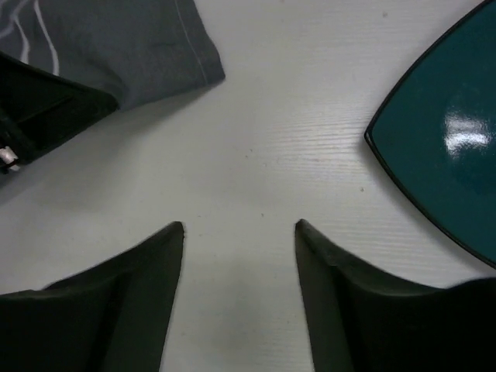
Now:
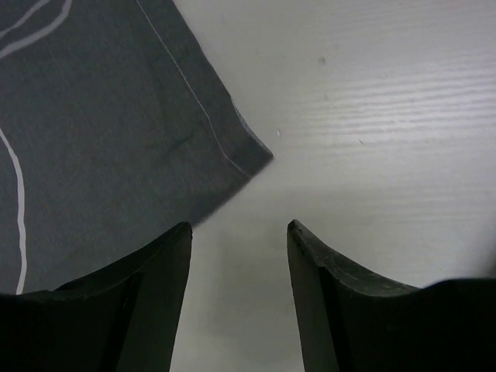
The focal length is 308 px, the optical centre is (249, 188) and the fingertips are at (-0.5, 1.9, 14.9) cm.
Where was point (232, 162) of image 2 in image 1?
[201, 67]
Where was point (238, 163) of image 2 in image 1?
[204, 70]
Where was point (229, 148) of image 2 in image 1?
[202, 58]
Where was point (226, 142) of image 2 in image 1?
[202, 55]
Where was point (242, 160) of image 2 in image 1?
[207, 69]
